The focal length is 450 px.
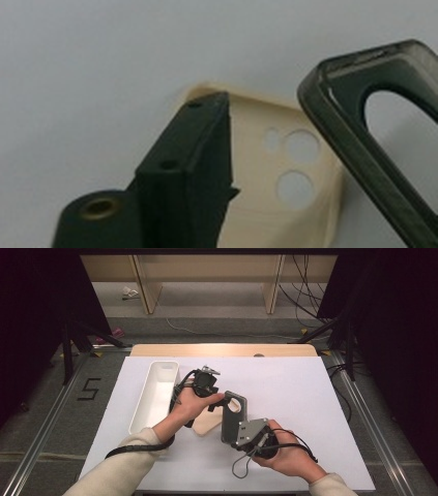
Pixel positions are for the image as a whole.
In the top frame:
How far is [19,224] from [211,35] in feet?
0.40

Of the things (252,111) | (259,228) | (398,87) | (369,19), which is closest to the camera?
(398,87)

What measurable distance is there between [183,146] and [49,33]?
182 mm

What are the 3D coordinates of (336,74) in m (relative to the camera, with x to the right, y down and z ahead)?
(0.032, -0.013, 0.117)

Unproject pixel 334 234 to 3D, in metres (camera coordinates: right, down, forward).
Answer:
(0.053, 0.050, 0.199)

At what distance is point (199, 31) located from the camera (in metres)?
0.24

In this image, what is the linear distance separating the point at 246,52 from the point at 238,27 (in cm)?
1.6

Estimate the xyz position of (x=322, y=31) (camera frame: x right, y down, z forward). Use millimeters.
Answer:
(58, -52, 242)

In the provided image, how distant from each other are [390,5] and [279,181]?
12.9cm

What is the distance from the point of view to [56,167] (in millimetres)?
212

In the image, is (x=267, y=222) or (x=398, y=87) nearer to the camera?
(x=398, y=87)

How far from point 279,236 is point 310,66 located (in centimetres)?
9.0

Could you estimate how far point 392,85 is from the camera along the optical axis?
134mm

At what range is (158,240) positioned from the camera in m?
0.08

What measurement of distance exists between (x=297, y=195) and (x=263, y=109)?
46 mm

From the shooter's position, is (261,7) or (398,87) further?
(261,7)

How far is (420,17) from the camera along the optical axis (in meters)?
0.25

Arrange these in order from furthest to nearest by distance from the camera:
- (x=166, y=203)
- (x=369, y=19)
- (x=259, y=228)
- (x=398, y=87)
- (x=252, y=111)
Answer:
1. (x=369, y=19)
2. (x=252, y=111)
3. (x=259, y=228)
4. (x=398, y=87)
5. (x=166, y=203)

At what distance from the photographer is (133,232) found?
0.07 metres

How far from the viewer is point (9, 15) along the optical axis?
24.3cm

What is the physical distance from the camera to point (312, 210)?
0.20 meters

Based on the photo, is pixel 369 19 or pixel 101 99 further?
pixel 369 19

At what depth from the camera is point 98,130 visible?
0.719 ft
